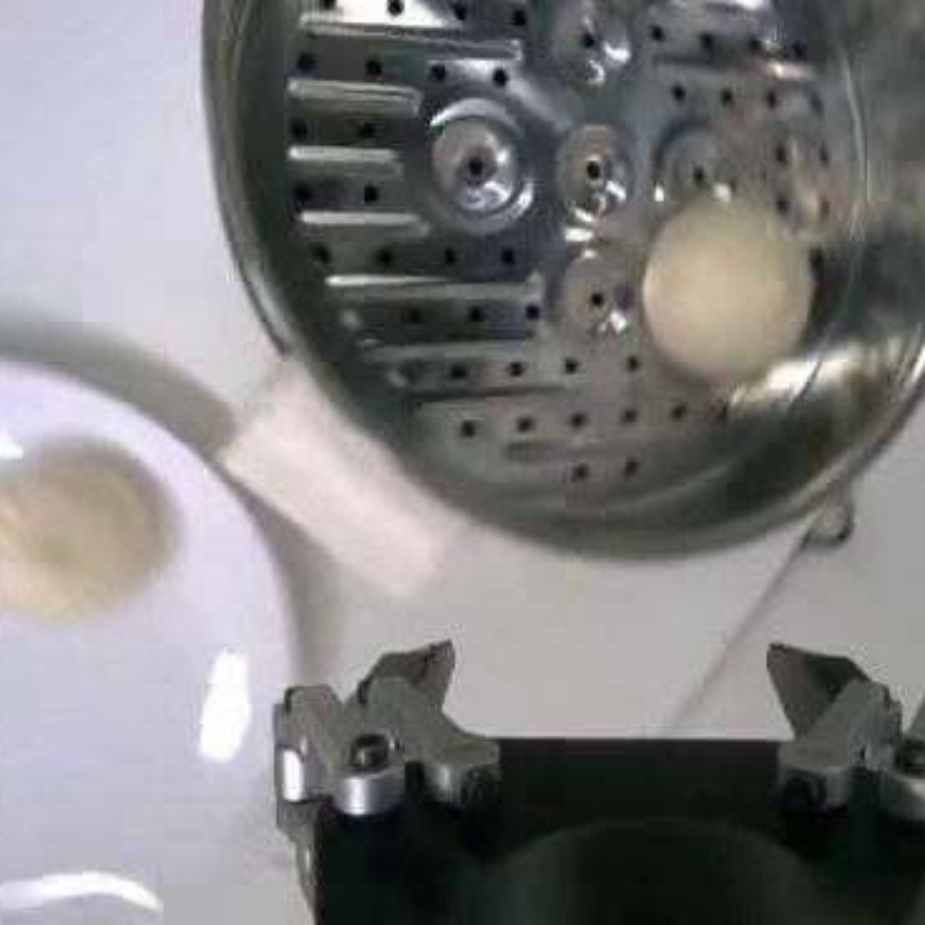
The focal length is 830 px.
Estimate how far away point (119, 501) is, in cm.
41.5
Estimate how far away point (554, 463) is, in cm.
36.2
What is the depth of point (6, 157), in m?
0.396
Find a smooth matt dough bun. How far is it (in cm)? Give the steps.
Position in the image: (730, 285)
Edge pixels: (700, 374), (755, 207)
Apparent size = √((755 - 700)² + (374 - 207)²) = 176 px
True size ≈ 7.3 cm
Depth = focal length × true size / apparent size = 830 × 7.3 / 176 = 34.4 cm
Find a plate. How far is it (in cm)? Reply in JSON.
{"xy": [99, 717], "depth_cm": 42.4}
